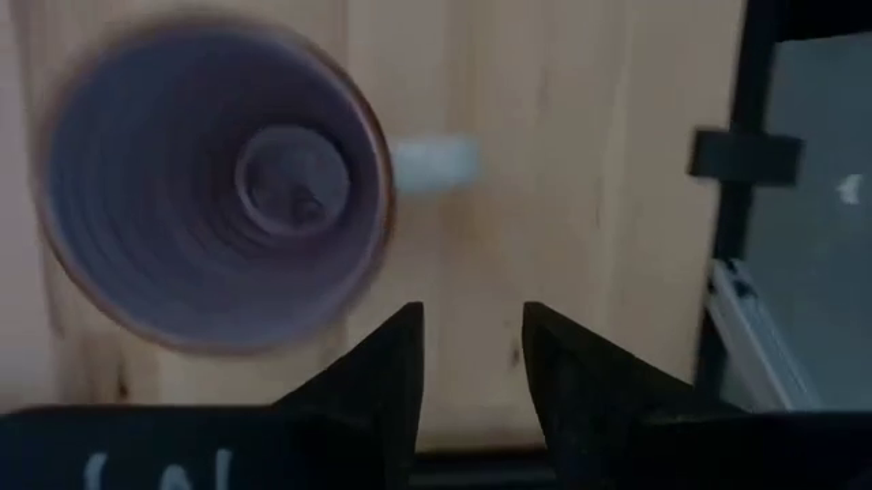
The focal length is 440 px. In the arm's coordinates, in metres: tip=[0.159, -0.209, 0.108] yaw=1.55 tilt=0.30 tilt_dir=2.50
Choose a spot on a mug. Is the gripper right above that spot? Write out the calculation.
Mug: pixel (211, 191)
Going straight down, the gripper lands at: (418, 263)
Gap right in the image ≈ -0.088 m
Gap up in the image ≈ 0.035 m
Image right, in the arm's axes = (cos(yaw), sin(yaw)) = (cos(1.55), sin(1.55)) = (0.021, 1.000)
Image up, in the arm's axes = (-sin(yaw), cos(yaw)) = (-1.000, 0.021)
Move = gap right × image right + gap up × image up = -0.088 × (0.021, 1.000) + 0.035 × (-1.000, 0.021) = (-0.037, -0.087) m
Target = tip + move = (0.159, -0.209) + (-0.037, -0.087) = (0.122, -0.296) m
Distance to move = √((-0.037)² + (-0.087)²) = 0.095 m
Lined up (within 0.02 m)? 0.095 ≥ 0.02, so no
